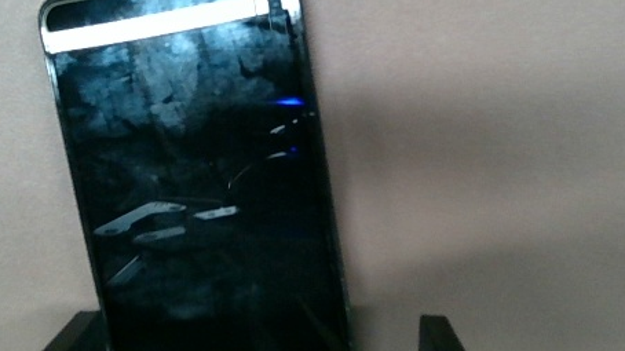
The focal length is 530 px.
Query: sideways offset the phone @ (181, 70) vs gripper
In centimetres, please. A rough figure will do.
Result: 2 centimetres left or so.
